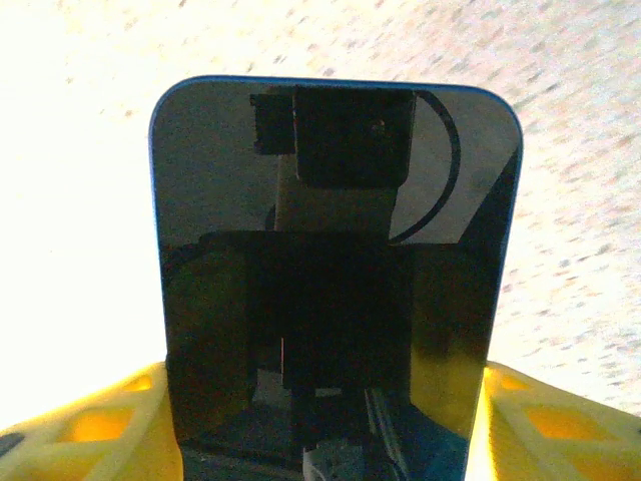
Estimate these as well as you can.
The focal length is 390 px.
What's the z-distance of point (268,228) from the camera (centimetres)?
8.0 cm

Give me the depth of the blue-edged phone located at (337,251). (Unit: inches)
3.2 in

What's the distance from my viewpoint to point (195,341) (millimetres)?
85 mm

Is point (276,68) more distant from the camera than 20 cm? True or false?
false

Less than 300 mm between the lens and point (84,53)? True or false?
true

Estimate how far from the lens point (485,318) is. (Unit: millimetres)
86 mm

